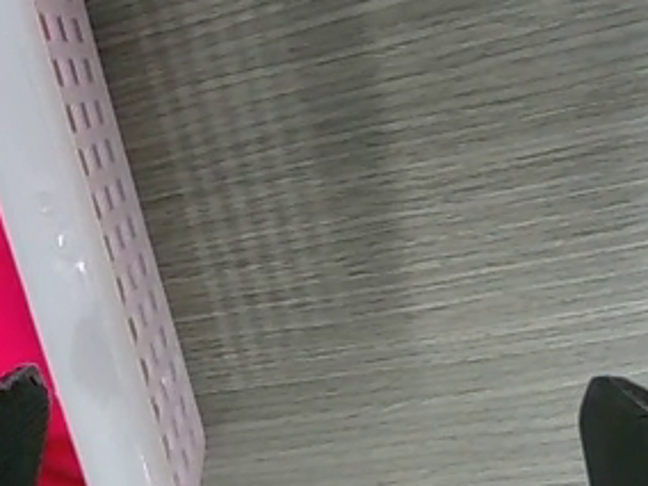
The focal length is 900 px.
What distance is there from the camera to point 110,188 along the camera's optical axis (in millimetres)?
230

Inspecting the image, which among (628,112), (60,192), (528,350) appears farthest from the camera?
(528,350)

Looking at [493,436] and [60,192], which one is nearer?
[60,192]

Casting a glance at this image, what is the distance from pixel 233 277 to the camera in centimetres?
26.4

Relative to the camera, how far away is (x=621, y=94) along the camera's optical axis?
226 mm

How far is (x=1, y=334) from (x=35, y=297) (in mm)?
87

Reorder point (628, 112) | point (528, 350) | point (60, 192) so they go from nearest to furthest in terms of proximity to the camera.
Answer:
point (60, 192), point (628, 112), point (528, 350)

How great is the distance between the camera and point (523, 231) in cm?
24.1

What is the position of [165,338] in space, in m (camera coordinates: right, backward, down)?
(-0.044, -0.251, 0.027)

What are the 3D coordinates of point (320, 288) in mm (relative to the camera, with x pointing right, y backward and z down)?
(-1, -258, 13)

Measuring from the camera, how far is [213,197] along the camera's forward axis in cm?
25.9

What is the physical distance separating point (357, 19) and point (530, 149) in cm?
5.7

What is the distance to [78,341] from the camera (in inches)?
6.21

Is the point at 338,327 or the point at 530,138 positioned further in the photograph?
the point at 338,327

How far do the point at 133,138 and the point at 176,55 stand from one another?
0.027 meters

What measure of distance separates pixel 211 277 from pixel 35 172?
0.117 meters

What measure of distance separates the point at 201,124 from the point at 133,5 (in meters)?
0.037

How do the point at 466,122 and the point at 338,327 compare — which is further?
the point at 338,327

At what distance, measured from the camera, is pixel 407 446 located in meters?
0.264

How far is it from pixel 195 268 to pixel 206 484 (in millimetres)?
72

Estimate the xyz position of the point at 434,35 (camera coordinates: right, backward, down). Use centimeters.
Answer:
(2.9, -23.3, -5.3)

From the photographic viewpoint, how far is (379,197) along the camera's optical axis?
0.248 meters

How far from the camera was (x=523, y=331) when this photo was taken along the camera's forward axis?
0.812ft
